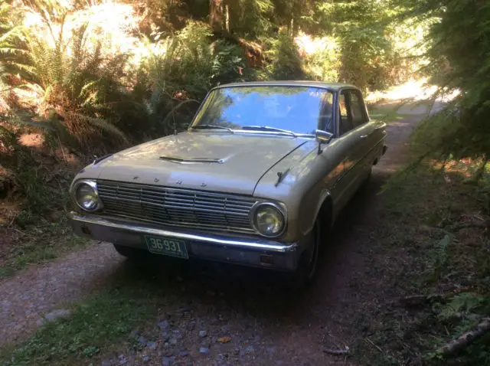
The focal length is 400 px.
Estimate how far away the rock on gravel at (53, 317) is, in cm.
321.7
